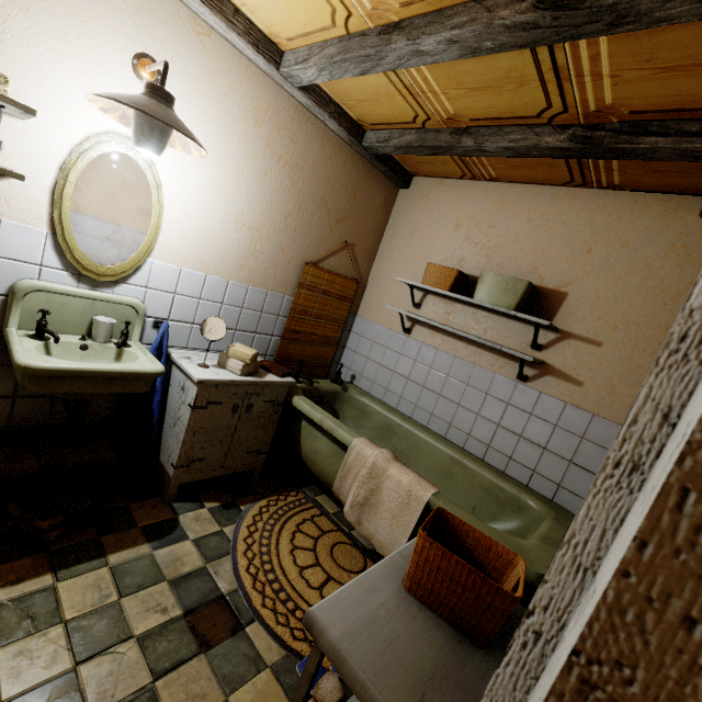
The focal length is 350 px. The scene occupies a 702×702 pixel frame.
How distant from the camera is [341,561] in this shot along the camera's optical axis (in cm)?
234

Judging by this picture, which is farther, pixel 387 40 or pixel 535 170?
pixel 535 170

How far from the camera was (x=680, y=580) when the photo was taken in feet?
1.19

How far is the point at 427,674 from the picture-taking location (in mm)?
871

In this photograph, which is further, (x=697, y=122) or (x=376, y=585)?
(x=697, y=122)

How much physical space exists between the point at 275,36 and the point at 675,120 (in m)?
2.13

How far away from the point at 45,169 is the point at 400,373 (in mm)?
2766

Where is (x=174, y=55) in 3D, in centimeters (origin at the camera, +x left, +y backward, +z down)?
(95, -189, -159)

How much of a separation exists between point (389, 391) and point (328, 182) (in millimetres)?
1923

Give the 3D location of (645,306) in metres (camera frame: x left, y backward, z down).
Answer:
(-1.88, -2.24, -0.28)

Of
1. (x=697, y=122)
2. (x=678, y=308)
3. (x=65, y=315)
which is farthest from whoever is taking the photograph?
(x=678, y=308)

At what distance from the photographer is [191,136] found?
1.64m

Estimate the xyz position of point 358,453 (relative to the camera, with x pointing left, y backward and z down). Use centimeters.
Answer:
(-5, -225, 66)

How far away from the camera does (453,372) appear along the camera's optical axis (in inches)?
118

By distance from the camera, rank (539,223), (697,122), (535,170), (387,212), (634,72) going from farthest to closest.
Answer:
(387,212)
(539,223)
(535,170)
(697,122)
(634,72)

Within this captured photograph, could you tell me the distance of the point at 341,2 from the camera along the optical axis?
1634 mm

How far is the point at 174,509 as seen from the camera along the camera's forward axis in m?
2.27

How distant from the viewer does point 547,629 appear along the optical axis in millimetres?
551

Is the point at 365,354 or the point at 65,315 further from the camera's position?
the point at 365,354

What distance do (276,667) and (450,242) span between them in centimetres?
310

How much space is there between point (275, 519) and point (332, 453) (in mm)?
603

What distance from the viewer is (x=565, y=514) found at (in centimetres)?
232

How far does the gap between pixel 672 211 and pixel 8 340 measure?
3.78 m
